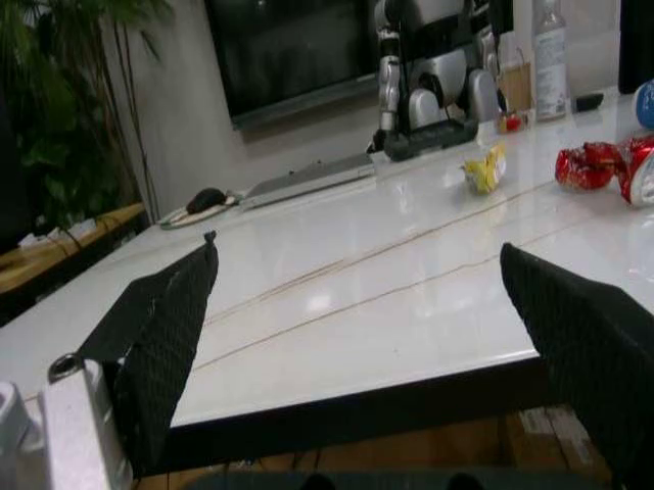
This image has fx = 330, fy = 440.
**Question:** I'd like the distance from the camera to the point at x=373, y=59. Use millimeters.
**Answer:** 2274 mm

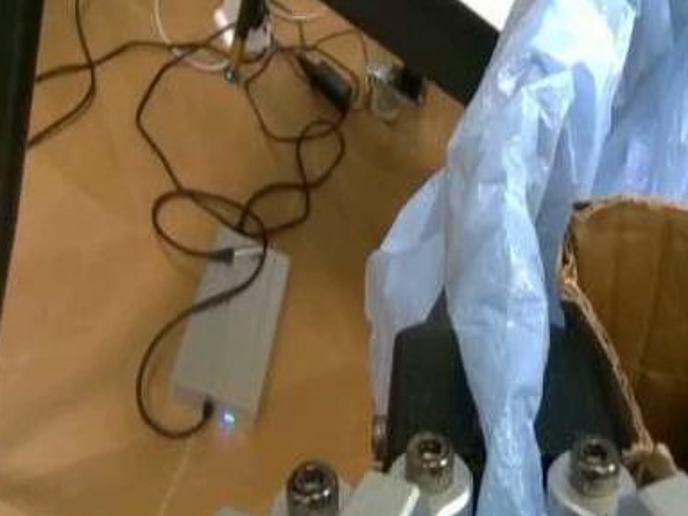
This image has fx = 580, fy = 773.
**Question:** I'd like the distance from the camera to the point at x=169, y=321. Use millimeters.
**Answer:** 1039 mm

